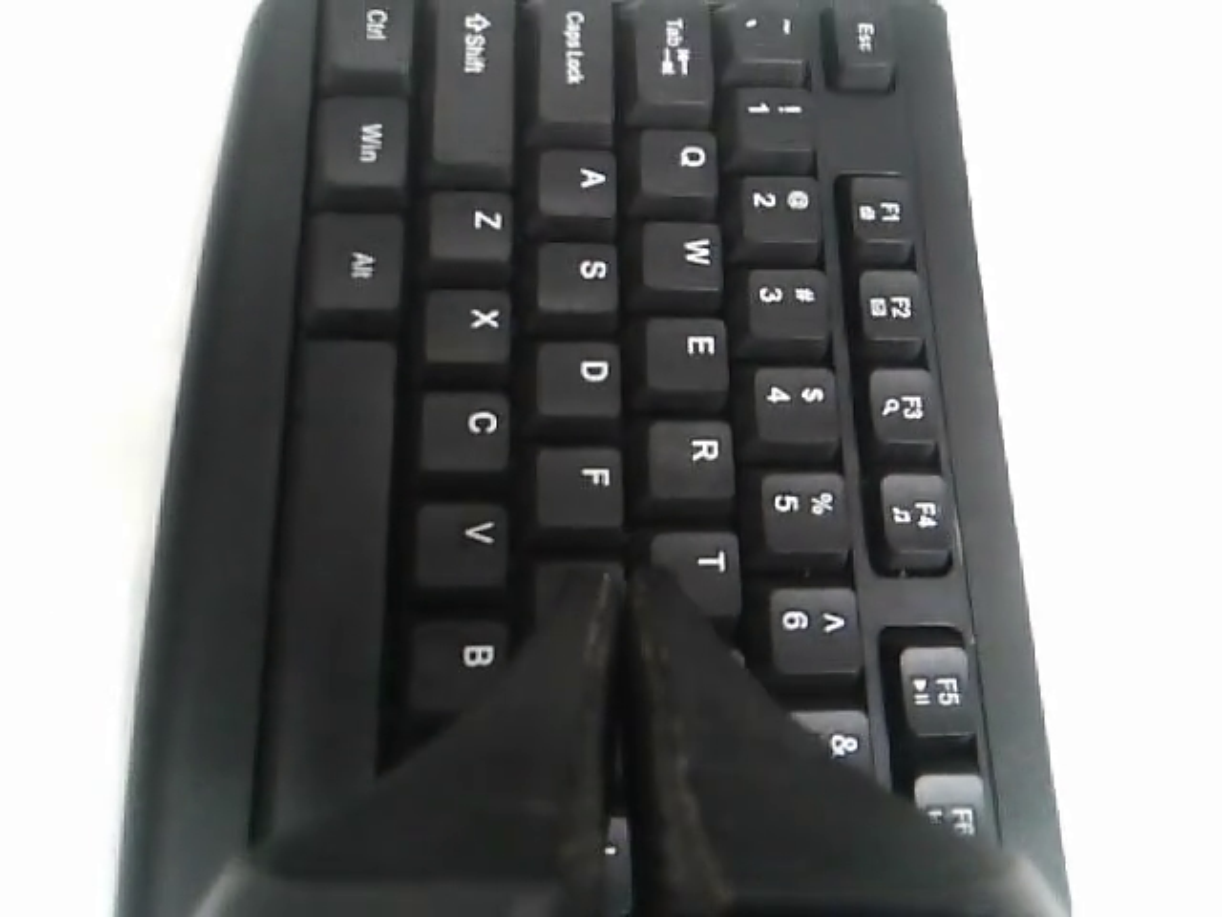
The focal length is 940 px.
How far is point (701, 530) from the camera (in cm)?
15.6
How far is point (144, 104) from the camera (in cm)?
18.6
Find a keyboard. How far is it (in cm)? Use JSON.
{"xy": [600, 285], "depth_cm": 16.5}
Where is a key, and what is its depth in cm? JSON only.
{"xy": [468, 106], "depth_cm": 17.3}
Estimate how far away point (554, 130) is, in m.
0.173
